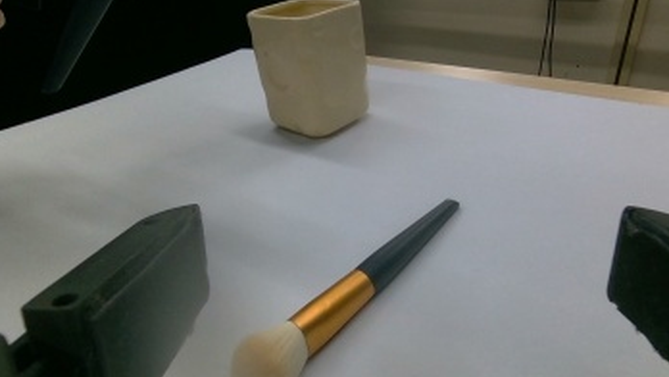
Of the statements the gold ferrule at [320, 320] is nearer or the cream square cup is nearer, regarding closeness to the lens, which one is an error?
the cream square cup is nearer
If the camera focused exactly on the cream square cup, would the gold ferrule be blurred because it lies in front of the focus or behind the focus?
in front of the focus
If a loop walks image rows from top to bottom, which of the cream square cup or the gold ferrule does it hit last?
the gold ferrule
